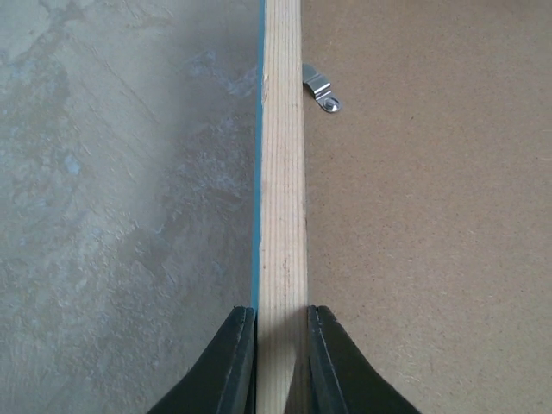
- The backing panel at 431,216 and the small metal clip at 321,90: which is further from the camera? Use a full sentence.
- Comparing the small metal clip at 321,90 and the backing panel at 431,216, the more distant object is the small metal clip.
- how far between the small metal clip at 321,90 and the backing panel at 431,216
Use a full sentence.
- A string stretched from the small metal clip at 321,90 to the backing panel at 431,216 would measure 11 centimetres.
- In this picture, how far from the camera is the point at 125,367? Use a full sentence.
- The range from the camera to the point at 125,367 is 16 centimetres.
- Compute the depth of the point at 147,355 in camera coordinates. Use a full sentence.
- Along the camera's viewing axis, the point at 147,355 is 17 centimetres out.
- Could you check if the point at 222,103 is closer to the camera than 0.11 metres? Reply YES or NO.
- NO.
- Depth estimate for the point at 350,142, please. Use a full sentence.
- The point at 350,142 is at a depth of 21 centimetres.
